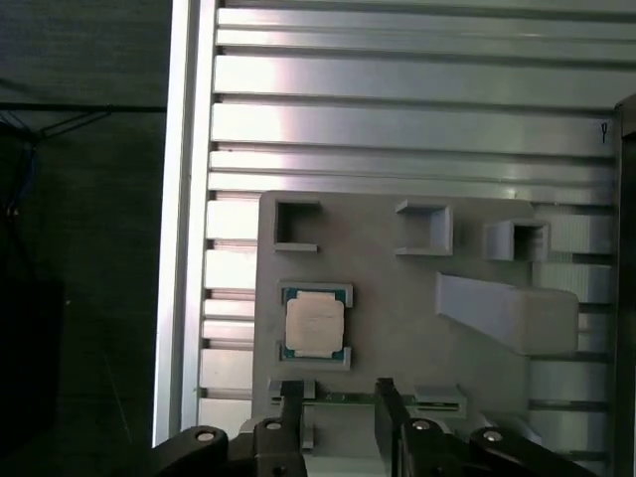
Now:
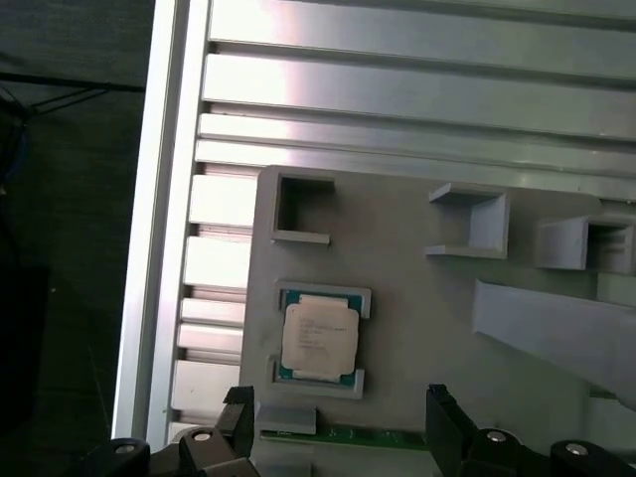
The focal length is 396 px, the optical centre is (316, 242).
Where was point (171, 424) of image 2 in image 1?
[201, 400]
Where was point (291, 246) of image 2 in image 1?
[288, 254]
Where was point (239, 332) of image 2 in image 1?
[251, 324]
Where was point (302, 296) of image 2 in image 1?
[299, 292]
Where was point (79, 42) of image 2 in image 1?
[80, 67]
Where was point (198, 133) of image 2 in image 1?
[209, 167]
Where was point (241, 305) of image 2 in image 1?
[251, 302]
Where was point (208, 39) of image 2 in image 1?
[213, 91]
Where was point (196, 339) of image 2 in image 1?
[216, 331]
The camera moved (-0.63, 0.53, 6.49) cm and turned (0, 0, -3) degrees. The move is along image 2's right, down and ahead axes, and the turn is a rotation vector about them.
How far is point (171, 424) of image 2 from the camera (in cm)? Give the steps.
Match in image 1: (201, 400)
Lens distortion: small
Without the rotation = (201, 400) rotated by (0, 0, 3) degrees = (193, 394)
Disparity in y = 394 - 424 = -30 px
Pixels from centre = 394 - 242 = 152 px
Depth = (focal length × move down - pixels from centre × move ahead) / disparity = (396 × 0.53 - 152 × 6.49) / (-30) = (209.88 - 986.48) / (-30) = -776.6 / (-30) = 25.9 cm
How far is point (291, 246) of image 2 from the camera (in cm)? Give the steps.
Match in image 1: (288, 254)
Lens distortion: small
Without the rotation = (288, 254) rotated by (0, 0, 3) degrees = (287, 253)
Disparity in y = 253 - 246 = 7 px, too small to triangulate
Depth ≈ 24.5 cm
